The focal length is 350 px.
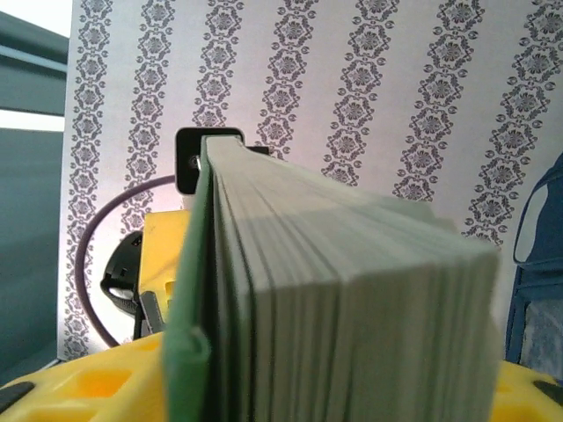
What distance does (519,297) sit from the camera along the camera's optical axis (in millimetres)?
428

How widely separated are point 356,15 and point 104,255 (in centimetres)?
71.3

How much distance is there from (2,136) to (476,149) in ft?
7.184

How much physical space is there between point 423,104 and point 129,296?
0.552m

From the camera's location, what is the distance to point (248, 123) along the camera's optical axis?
0.662 m

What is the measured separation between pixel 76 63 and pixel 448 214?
0.798 m

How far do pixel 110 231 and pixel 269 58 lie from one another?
1.649 feet

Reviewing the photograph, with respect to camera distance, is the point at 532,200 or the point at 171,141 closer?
the point at 532,200

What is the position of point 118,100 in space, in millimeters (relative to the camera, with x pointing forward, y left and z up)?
(709, 337, 236)

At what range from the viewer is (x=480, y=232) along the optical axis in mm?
606

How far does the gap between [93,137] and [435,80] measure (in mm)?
683

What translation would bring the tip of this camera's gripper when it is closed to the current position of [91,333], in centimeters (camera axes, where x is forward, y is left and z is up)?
(73.5, 46.1, -25.2)

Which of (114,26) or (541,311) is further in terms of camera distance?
(114,26)

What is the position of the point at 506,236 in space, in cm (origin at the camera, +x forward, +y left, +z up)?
(59.7, -39.1, -3.7)

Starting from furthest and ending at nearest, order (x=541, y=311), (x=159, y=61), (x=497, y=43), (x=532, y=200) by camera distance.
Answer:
1. (x=159, y=61)
2. (x=497, y=43)
3. (x=532, y=200)
4. (x=541, y=311)

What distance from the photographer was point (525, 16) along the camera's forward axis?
0.541 metres

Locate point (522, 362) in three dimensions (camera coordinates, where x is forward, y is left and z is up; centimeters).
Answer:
(39.2, -27.6, -17.0)

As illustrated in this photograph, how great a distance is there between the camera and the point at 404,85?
59.5 cm

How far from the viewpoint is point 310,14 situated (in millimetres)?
606

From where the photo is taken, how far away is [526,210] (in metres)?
0.467

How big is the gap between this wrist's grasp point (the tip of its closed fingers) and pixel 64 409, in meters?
0.052

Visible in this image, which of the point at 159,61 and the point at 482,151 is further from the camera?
the point at 159,61

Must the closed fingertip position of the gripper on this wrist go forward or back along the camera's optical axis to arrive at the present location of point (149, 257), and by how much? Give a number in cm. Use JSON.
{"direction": "forward", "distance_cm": 3.9}

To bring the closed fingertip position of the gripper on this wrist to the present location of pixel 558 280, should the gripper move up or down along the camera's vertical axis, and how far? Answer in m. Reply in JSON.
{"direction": "down", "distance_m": 0.033}

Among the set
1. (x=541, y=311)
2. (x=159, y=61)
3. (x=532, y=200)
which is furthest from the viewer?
(x=159, y=61)

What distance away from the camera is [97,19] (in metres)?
0.688

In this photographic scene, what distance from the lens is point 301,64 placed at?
0.624 metres
